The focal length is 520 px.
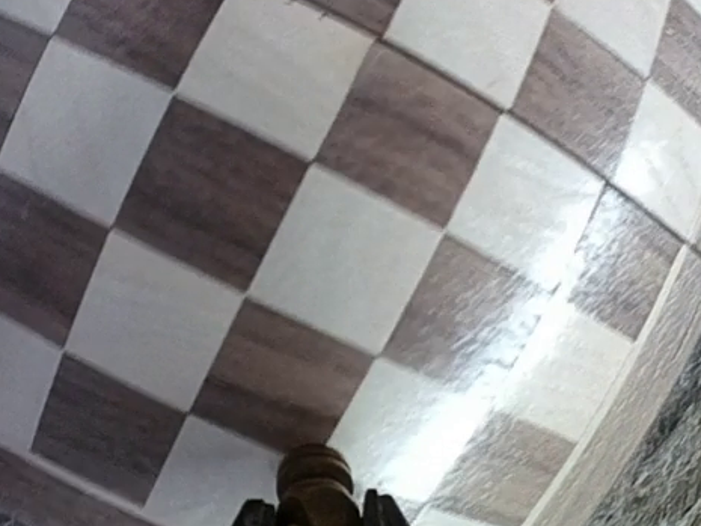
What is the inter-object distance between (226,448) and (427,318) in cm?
5.2

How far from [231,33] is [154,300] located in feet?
0.18

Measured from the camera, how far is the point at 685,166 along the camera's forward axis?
0.11 m

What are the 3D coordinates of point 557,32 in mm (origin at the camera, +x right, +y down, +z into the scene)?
(47, -51, 102)

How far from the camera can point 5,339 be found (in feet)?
0.32

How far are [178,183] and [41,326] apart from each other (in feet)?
0.14

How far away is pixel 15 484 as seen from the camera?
102mm

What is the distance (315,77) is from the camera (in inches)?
3.82

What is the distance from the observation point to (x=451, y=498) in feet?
0.39

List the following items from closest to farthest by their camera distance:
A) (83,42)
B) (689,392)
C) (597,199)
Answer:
(83,42) → (597,199) → (689,392)

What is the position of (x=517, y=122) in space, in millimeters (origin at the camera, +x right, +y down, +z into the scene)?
(36, -30, 104)

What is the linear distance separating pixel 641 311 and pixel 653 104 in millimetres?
51

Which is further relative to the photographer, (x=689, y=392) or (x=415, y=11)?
(x=689, y=392)

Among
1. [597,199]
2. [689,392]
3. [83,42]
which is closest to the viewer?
[83,42]

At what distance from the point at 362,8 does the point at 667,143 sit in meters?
0.08

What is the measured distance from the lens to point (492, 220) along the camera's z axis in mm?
107

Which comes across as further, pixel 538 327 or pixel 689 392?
pixel 689 392

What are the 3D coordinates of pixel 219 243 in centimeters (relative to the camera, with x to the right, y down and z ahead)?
(-2.6, -0.4, 10.0)

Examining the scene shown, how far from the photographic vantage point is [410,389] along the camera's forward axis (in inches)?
4.38

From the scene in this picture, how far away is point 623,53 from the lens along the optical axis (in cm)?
10.6

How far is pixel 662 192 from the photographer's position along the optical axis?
0.371ft

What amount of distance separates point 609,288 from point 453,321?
0.04 m

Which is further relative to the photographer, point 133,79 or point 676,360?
point 676,360
